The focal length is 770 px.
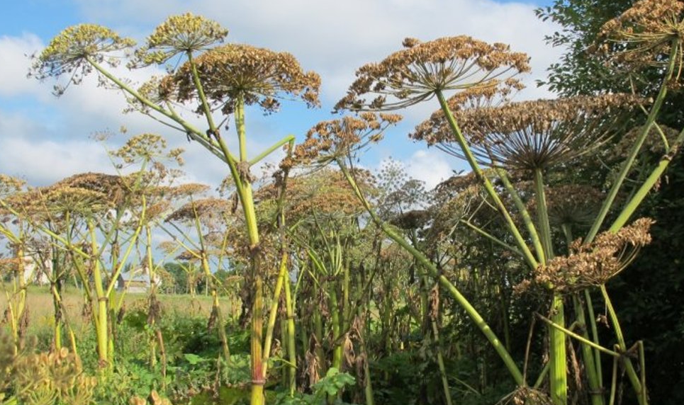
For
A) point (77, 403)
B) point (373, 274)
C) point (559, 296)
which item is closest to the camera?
point (77, 403)

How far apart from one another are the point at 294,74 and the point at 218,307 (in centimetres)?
415

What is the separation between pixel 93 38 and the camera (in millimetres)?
5748

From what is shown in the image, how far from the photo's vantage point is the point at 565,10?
848cm

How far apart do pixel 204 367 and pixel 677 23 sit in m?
6.43

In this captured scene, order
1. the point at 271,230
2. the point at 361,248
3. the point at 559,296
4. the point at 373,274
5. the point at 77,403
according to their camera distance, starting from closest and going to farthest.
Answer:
the point at 77,403 → the point at 559,296 → the point at 271,230 → the point at 373,274 → the point at 361,248

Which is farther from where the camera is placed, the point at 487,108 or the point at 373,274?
the point at 373,274

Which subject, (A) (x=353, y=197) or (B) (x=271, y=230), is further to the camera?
(A) (x=353, y=197)

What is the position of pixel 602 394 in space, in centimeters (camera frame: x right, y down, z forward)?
(178, 131, 525)

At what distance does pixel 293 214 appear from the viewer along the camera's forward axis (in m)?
7.97

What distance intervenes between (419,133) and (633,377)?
229 cm

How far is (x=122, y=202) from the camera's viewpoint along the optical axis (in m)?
9.30

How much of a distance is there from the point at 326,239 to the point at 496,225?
172 cm

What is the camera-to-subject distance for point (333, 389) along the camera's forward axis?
601 cm

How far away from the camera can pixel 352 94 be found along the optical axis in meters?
5.83

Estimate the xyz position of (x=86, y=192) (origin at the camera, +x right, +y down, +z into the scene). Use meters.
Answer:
(-2.89, -0.12, 8.77)

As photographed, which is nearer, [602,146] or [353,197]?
[602,146]

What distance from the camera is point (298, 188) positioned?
818 centimetres

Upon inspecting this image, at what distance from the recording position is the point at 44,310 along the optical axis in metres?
19.0

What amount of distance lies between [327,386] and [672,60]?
3.47 m

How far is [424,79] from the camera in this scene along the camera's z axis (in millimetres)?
5329

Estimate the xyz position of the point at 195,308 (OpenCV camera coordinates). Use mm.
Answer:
(-3428, 2488, 18158)

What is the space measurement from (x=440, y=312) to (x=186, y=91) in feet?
11.7
